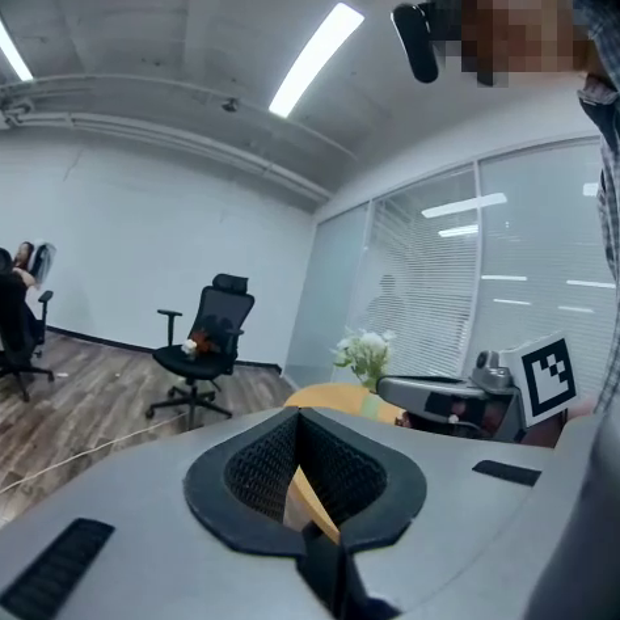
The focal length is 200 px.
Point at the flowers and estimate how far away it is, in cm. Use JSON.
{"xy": [365, 355], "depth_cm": 56.5}
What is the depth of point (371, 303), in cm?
167.6
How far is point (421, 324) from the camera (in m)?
1.22
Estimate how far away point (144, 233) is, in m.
2.08
